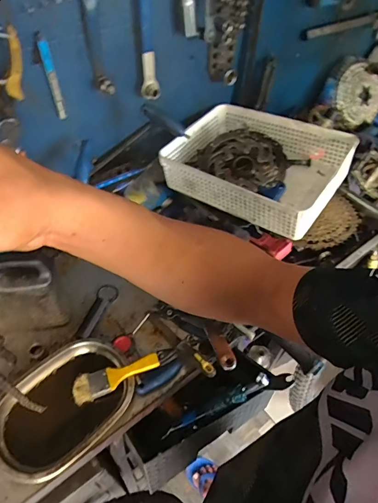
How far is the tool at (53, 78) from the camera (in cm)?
57.6
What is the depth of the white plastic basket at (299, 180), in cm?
74.6
